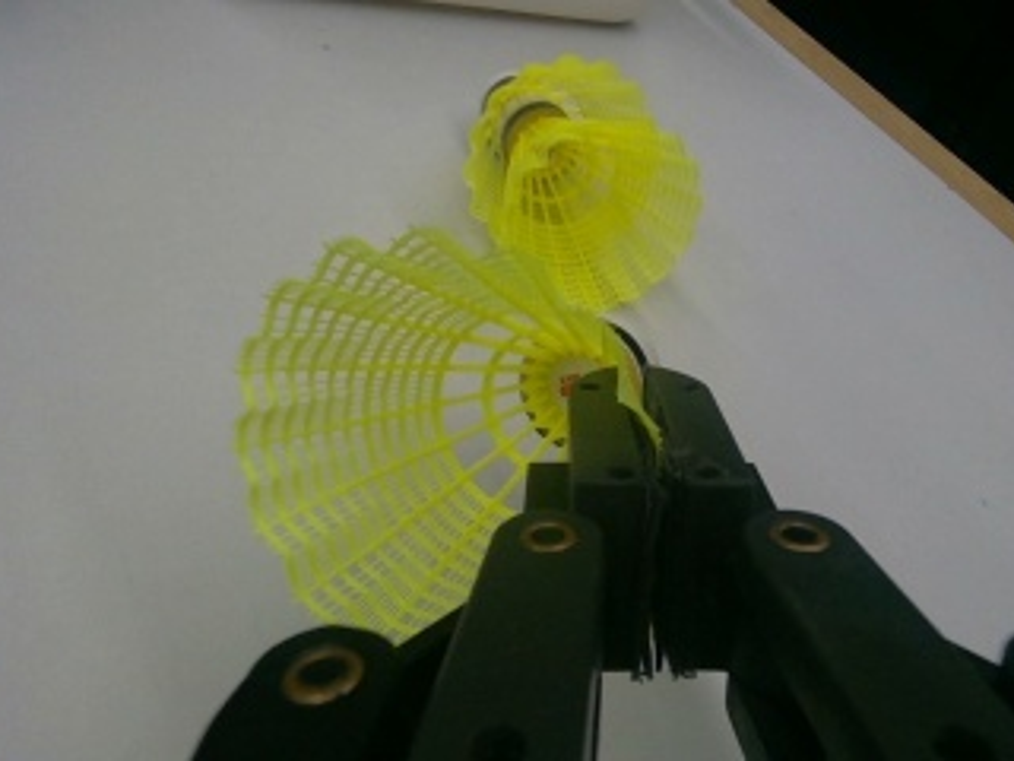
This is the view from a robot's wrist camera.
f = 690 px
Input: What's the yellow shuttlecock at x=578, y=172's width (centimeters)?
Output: 6.2
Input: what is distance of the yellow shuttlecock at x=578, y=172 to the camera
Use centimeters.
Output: 23.4
